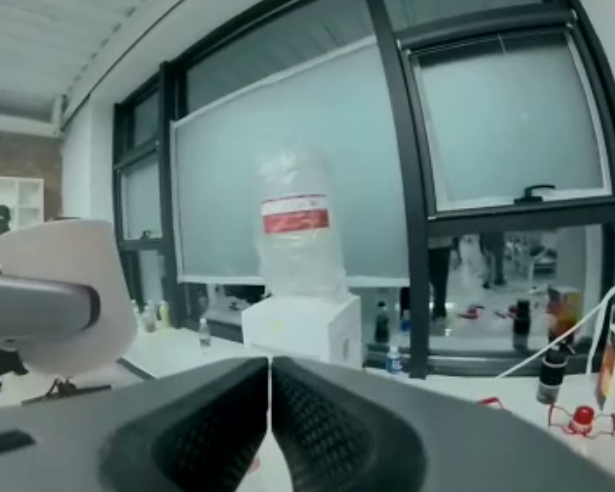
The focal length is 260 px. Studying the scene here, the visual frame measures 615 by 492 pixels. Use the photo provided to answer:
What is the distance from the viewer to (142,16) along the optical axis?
126.3 cm

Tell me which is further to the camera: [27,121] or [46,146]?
[46,146]

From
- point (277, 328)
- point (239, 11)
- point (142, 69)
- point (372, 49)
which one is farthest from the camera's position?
point (142, 69)

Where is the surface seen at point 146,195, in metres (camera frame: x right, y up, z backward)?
(-1.355, 0.424, -1.955)

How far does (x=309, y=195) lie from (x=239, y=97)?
3.738ft

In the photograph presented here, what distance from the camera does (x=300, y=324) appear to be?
692 millimetres

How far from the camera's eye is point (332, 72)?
3.925ft

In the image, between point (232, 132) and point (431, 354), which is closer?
point (431, 354)

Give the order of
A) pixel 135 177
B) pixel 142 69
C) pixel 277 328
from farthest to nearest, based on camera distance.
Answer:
pixel 135 177 > pixel 142 69 > pixel 277 328

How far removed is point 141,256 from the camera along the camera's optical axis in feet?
7.098

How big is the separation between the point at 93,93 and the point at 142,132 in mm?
697

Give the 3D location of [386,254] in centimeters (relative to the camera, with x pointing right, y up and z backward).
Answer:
(35.6, -4.1, -119.8)

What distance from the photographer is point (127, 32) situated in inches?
53.37

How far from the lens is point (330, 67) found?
1.195m

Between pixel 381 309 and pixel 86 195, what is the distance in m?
2.622

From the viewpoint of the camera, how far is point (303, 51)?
129.0 centimetres

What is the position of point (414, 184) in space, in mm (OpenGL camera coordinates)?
(436, 242, -1041)

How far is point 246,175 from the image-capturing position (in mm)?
1480

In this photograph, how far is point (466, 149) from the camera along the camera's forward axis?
1006 millimetres

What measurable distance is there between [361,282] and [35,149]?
143.07 inches

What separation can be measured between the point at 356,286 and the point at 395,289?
21.0cm

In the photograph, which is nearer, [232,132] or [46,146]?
[232,132]

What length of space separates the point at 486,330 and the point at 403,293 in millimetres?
521
